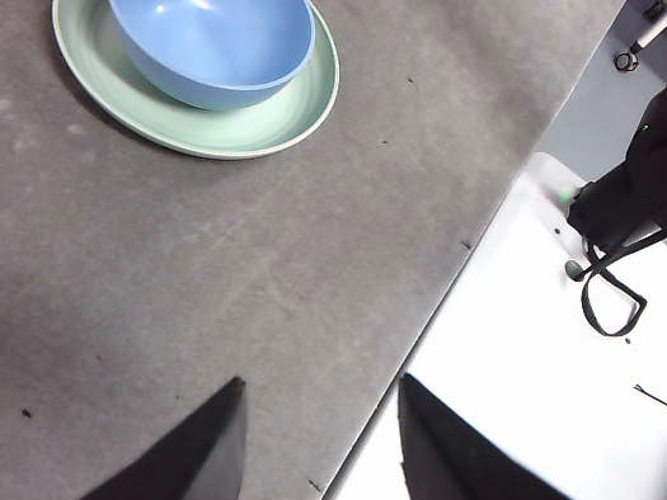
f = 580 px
How far is the bowl near (x=211, y=24) from where the picture was taken?
43.8 centimetres
How far are the bowl near (x=211, y=24) and the surface at (x=132, y=301) from each other?
22.7 centimetres
camera to the surface at (x=356, y=210) distance pls
42.9 centimetres
How far is the surface at (x=23, y=357) from where the picture was taken?
29.8 centimetres
